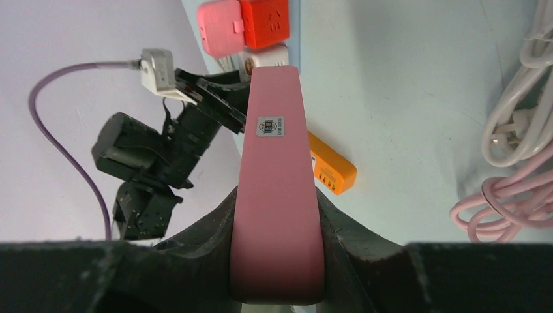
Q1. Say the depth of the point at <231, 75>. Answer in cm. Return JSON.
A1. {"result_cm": 44.1}

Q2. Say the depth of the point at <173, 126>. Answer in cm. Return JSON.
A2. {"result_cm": 36.8}

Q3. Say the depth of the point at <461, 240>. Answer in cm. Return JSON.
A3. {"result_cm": 33.9}

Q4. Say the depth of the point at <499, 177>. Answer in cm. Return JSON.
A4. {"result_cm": 25.0}

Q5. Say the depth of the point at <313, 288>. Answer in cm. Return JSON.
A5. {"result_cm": 9.0}

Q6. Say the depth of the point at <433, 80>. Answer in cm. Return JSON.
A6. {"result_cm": 28.4}

